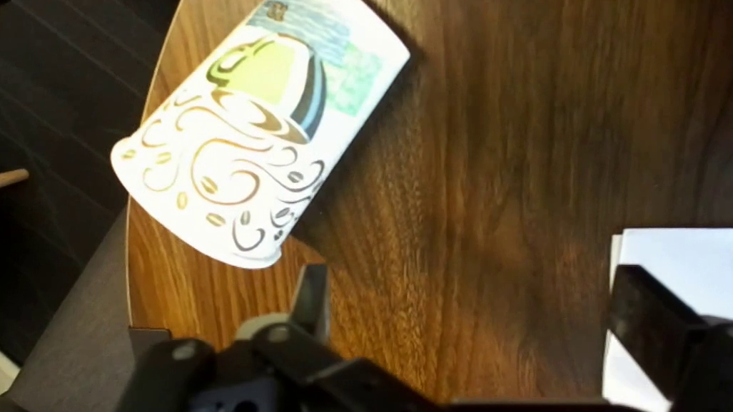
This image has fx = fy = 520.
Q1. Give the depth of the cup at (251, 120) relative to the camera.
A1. 8.5 inches

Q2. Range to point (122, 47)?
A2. 53.1 inches

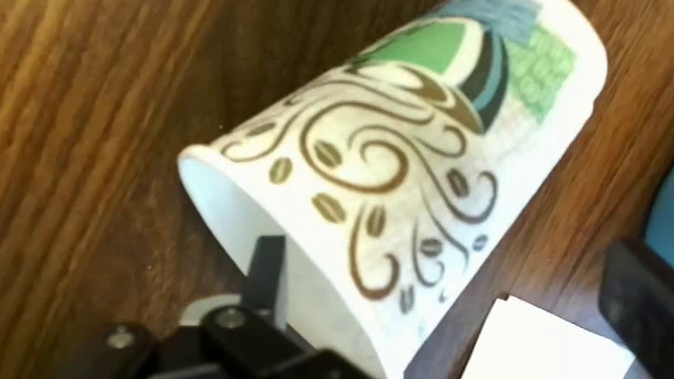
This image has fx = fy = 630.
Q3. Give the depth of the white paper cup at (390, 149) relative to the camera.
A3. 6.1 inches

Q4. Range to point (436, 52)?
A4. 6.9 inches

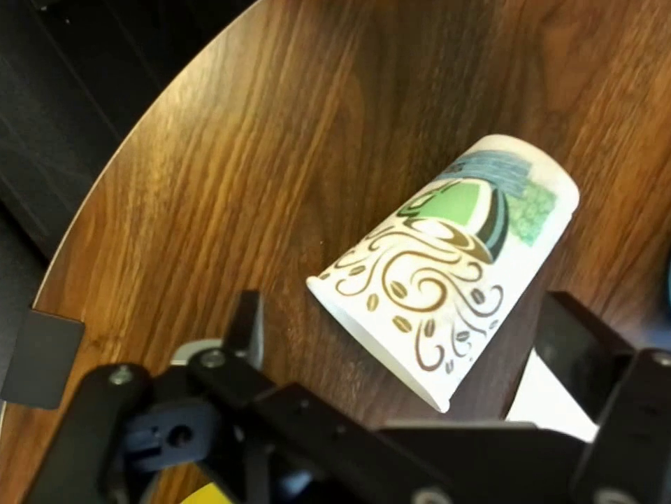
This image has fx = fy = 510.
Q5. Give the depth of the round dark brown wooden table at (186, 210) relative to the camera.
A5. 9.8 inches

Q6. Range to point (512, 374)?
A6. 13.1 inches

